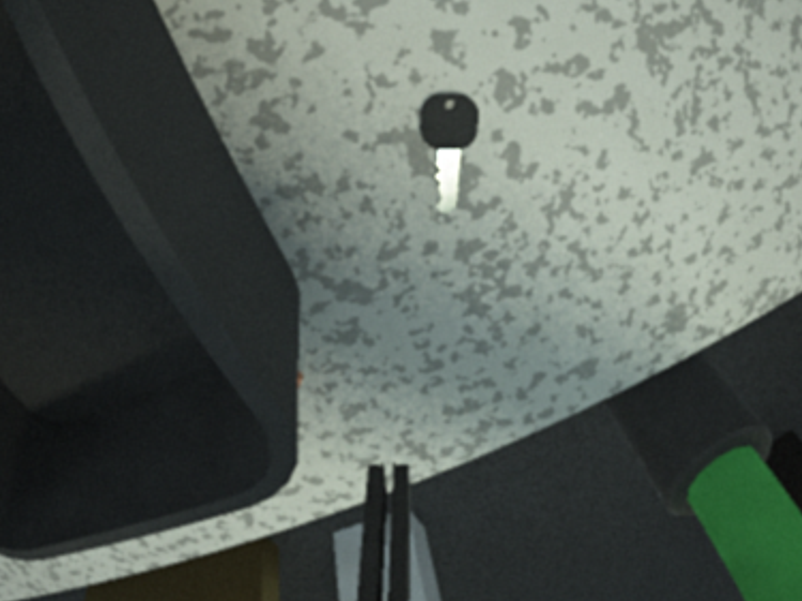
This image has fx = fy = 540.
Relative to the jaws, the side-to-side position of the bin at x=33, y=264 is 6 inches to the left.
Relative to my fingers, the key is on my right.
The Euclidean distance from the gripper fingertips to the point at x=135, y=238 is 3 inches.
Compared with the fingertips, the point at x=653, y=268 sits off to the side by 5 inches to the right.
